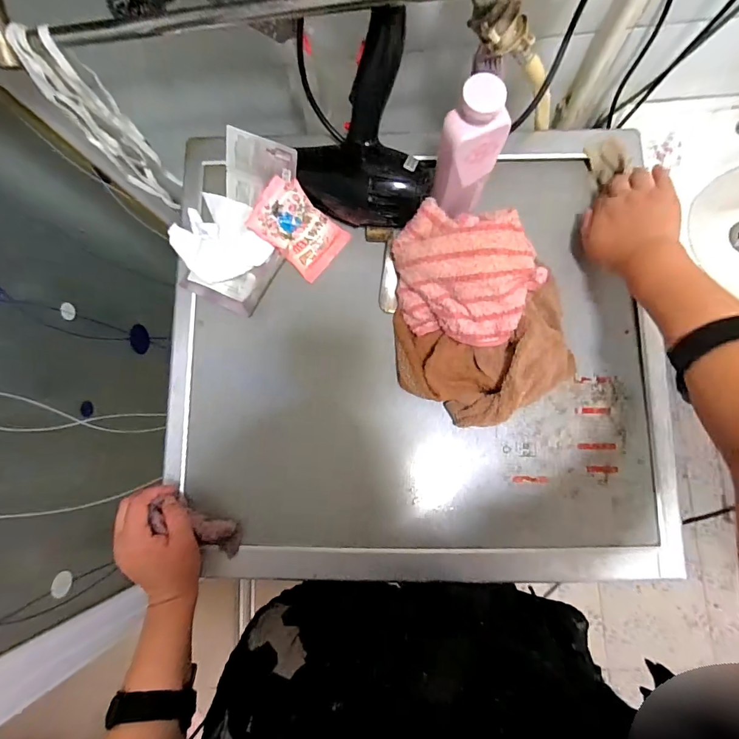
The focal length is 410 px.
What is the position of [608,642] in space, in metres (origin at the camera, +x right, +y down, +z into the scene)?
(0.702, 0.802, 1.214)

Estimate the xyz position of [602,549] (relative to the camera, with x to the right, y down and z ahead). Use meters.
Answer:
(0.257, 0.199, 0.455)

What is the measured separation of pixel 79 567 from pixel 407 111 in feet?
2.695

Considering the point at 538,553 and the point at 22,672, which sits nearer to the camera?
the point at 538,553

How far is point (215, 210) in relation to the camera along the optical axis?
51.6 cm

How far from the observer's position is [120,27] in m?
0.394

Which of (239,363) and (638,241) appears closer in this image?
(638,241)

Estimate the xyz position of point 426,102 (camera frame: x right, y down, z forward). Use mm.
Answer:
(83, -388, 600)

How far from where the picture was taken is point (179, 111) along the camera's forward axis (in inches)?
24.70

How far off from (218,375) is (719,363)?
0.496m

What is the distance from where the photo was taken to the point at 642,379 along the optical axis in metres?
0.483

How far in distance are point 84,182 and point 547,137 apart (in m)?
0.706

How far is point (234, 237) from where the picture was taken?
51.3 centimetres

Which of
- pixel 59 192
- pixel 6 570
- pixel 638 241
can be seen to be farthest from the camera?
pixel 59 192

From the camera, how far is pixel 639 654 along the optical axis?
1.173 m

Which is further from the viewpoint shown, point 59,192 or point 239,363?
point 59,192

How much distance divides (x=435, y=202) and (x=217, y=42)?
432 mm

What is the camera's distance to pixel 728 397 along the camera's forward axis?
307 millimetres

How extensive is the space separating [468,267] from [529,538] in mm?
304

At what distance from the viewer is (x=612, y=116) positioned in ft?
2.154

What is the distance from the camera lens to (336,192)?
488mm

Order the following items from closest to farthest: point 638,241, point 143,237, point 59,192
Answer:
1. point 638,241
2. point 59,192
3. point 143,237

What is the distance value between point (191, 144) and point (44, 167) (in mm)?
247
